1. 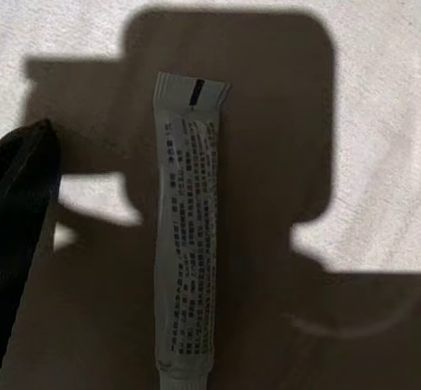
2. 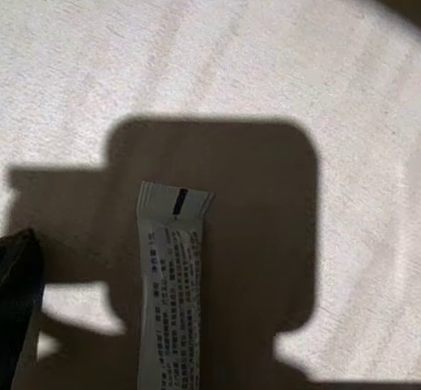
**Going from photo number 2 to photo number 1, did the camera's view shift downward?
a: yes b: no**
a

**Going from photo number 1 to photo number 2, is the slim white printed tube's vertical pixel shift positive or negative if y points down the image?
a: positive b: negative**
a

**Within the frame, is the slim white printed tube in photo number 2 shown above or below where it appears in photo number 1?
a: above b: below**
b

